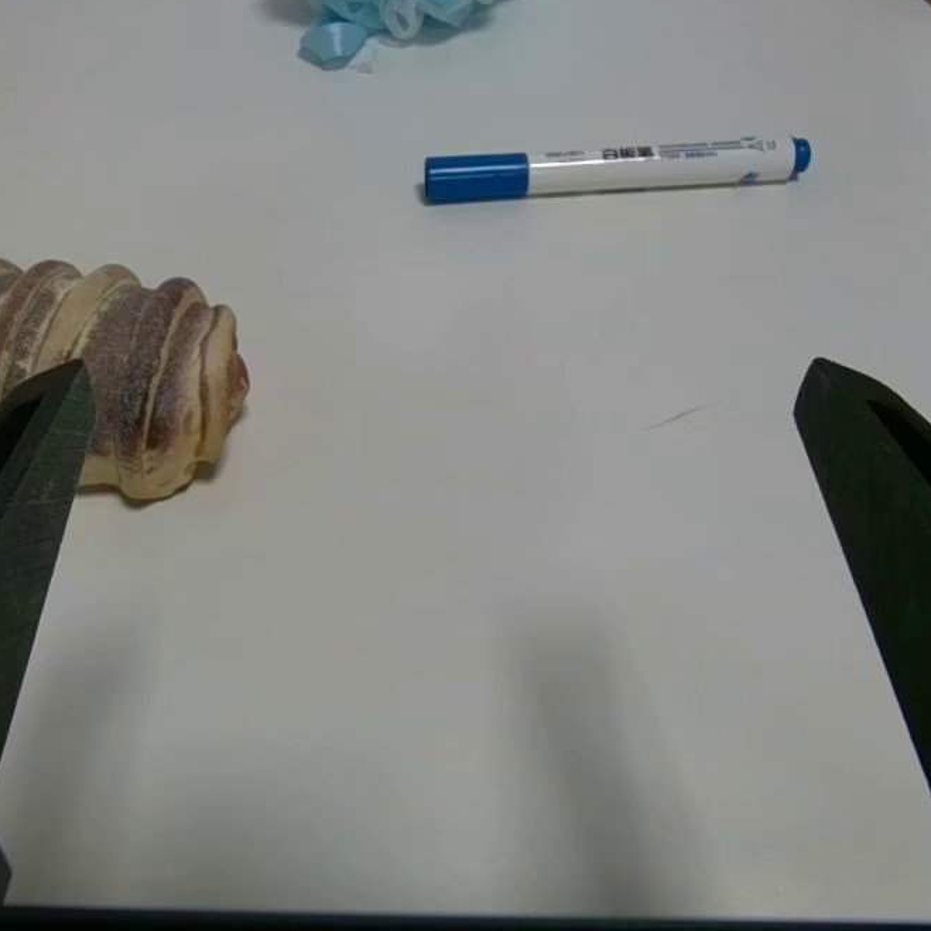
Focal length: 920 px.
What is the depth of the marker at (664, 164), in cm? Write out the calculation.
Real size ~ 15.0 cm
Opposite edges: (423, 180), (810, 156)
Size in the image = sqrt((810 - 423)**2 + (180 - 156)**2) = 388 px
Depth = focal length * real size / size in the image = 920 * 15.0 / 388 = 35.6 cm
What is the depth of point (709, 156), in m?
0.351
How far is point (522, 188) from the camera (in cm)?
35.1
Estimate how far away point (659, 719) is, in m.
0.194
